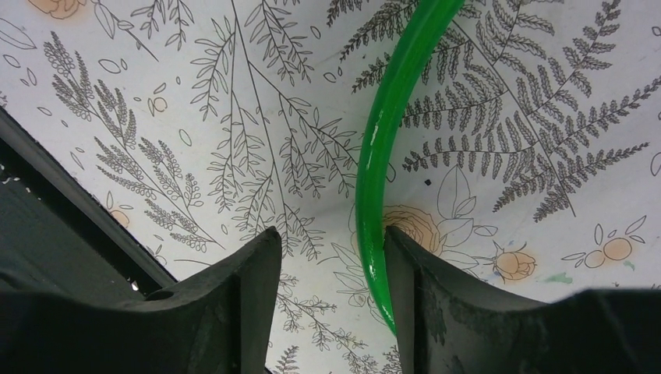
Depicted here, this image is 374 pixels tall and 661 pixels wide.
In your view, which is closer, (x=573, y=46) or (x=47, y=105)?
(x=573, y=46)

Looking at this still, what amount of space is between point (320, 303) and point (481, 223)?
9.1 cm

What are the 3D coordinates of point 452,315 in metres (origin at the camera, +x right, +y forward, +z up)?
(0.022, 0.063, -0.024)

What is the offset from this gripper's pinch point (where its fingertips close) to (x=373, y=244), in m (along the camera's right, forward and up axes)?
(0.019, 0.002, -0.006)

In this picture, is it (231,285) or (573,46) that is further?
(573,46)

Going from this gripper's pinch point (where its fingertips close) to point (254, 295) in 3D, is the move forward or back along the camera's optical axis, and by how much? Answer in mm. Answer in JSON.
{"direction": "back", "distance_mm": 50}

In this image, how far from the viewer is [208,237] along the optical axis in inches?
6.60

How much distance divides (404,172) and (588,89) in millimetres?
74

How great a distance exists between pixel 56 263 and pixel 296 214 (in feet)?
0.458

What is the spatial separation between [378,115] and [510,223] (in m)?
0.078

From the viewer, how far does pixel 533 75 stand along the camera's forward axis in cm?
12.3

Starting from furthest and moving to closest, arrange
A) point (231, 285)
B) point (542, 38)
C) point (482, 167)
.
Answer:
1. point (482, 167)
2. point (542, 38)
3. point (231, 285)

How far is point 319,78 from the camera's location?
5.14 inches

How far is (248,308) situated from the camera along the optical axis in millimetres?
92

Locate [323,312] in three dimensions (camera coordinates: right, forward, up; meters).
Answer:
(-0.006, 0.182, -0.065)

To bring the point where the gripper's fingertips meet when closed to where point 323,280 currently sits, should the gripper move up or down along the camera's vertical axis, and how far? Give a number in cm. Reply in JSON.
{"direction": "down", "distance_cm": 2.7}

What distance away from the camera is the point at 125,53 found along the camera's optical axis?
133 mm

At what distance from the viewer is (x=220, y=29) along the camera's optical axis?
12.6 cm

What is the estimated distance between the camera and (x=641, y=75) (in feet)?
0.394

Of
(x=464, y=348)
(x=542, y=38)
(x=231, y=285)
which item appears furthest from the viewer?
(x=542, y=38)

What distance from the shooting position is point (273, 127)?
141mm

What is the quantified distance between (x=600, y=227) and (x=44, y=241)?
0.272 m

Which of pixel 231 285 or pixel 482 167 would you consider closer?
pixel 231 285

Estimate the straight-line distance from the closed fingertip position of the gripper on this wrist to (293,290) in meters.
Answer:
0.048

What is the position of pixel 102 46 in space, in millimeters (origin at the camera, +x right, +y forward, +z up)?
(-92, 133, 58)

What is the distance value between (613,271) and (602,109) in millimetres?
80

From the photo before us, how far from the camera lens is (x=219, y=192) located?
0.156 m
